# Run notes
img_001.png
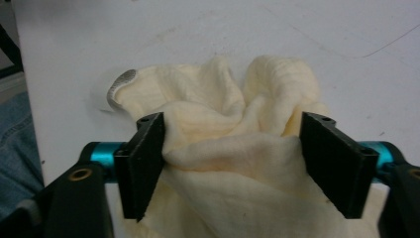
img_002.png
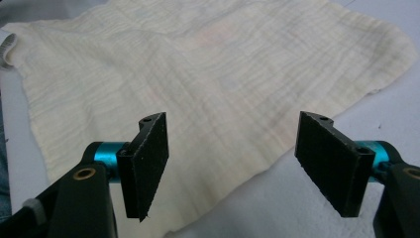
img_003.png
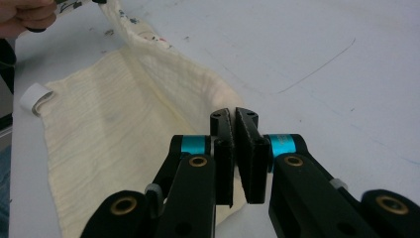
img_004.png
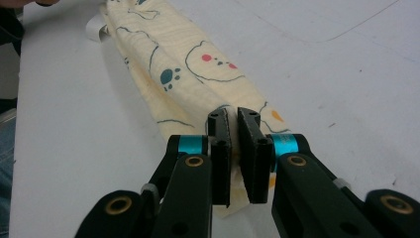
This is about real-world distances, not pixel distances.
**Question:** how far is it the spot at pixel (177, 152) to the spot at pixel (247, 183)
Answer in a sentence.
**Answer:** The actual distance between the spot at pixel (177, 152) and the spot at pixel (247, 183) is close to 1.2 inches.

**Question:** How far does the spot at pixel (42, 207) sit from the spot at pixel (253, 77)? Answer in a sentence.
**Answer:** The 3D distance between the spot at pixel (253, 77) and the spot at pixel (42, 207) comes to 7.3 inches.

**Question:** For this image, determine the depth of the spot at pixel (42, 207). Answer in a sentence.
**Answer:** The distance between the lens and the spot at pixel (42, 207) is 6.1 inches.

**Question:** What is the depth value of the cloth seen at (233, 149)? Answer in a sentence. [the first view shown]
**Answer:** The image puts the cloth seen at (233, 149) at a depth of 3.8 inches.

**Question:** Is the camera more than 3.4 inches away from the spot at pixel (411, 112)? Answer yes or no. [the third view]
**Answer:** Yes.

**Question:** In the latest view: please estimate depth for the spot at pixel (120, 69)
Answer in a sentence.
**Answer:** The camera is separated from the spot at pixel (120, 69) by 8.6 inches.

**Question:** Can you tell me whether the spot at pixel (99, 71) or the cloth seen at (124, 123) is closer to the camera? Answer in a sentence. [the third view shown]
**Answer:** Comparing the spot at pixel (99, 71) and the cloth seen at (124, 123), the smaller distance from the camera belongs to the cloth seen at (124, 123).

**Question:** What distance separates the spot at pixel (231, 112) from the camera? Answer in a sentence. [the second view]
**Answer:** Looking through the camera, the spot at pixel (231, 112) is about 6.2 inches away.

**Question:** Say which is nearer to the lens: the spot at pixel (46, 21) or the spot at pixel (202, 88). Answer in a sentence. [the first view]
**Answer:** In the comparison between the spot at pixel (46, 21) and the spot at pixel (202, 88), the closer to the camera is the spot at pixel (202, 88).

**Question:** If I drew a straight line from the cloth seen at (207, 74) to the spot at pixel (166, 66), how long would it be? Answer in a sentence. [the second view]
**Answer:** From the cloth seen at (207, 74) to the spot at pixel (166, 66) it is 1.5 inches.

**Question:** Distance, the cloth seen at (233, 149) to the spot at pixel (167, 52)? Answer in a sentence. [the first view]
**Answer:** Measured point to point, the cloth seen at (233, 149) and the spot at pixel (167, 52) are 6.1 inches apart.

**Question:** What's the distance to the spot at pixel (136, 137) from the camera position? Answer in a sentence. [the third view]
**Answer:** The spot at pixel (136, 137) is at a depth of 8.7 inches.

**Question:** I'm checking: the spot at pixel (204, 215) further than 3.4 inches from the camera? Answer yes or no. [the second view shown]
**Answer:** Yes.

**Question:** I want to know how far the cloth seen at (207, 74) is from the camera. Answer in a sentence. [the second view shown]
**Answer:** The scene depth at the cloth seen at (207, 74) is 7.1 inches.

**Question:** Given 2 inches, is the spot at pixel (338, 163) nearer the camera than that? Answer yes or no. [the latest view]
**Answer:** No.

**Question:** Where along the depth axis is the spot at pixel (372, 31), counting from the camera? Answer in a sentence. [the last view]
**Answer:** From the lens, the spot at pixel (372, 31) is about 6.6 inches away.

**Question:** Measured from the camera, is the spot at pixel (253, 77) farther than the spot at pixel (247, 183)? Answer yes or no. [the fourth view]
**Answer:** Yes.

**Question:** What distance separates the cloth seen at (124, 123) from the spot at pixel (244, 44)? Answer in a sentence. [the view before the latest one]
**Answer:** The segment joining the cloth seen at (124, 123) and the spot at pixel (244, 44) has a length of 6.8 inches.

